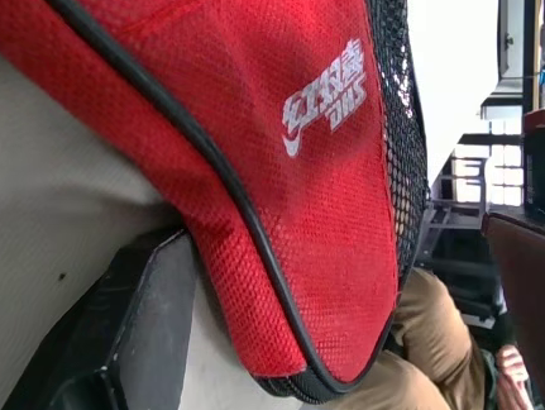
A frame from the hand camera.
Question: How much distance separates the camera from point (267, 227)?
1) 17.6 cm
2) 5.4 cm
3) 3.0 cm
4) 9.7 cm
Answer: 4

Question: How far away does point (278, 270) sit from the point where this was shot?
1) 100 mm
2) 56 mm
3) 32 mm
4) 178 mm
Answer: 1

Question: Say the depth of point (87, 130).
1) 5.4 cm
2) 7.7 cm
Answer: 2

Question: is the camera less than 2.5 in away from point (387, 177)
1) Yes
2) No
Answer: 2

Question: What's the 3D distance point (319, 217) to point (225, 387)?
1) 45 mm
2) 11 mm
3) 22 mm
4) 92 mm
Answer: 1

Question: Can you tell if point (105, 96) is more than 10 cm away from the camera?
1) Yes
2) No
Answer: 2

